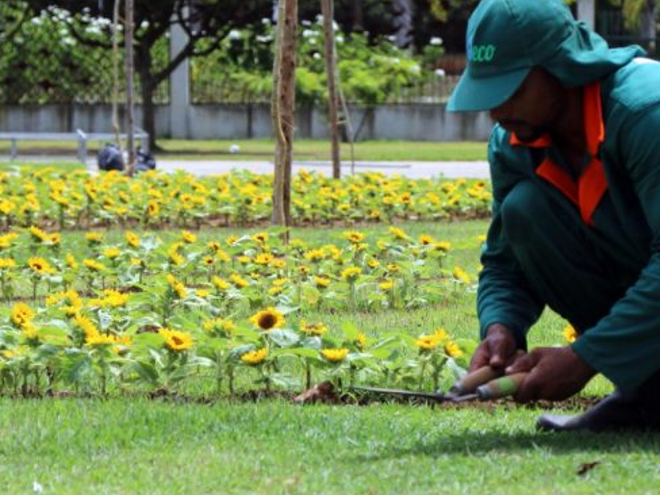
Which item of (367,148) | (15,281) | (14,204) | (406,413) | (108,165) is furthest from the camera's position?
(367,148)

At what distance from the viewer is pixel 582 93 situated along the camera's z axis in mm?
6000

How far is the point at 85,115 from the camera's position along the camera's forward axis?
4501 cm

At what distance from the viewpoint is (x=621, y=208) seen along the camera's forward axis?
6.06 metres

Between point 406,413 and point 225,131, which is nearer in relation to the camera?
point 406,413

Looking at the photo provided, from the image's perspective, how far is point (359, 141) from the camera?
4361 cm

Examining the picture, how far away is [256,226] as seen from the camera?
17.1 metres

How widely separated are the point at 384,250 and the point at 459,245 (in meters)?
0.88

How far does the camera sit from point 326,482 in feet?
19.2

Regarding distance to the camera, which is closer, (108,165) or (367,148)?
(108,165)

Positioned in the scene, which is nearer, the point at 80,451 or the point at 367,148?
the point at 80,451

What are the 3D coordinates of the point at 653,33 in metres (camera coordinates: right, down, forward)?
(7.86, -5.20, 61.23)

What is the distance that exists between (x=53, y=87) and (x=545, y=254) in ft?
129

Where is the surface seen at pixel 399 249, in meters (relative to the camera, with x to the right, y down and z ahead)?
(0.33, 0.01, 12.04)

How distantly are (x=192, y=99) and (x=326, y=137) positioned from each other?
2767 mm

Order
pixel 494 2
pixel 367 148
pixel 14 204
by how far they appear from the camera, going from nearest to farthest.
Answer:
pixel 494 2
pixel 14 204
pixel 367 148

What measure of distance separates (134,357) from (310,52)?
36416 millimetres

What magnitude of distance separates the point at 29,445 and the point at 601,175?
5.47 feet

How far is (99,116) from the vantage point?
45024mm

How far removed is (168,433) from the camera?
22.2 ft

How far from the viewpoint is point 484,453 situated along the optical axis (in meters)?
6.22

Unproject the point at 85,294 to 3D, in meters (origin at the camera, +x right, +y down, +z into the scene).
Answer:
(-1.11, 0.21, 11.55)

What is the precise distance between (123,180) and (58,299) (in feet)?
34.2
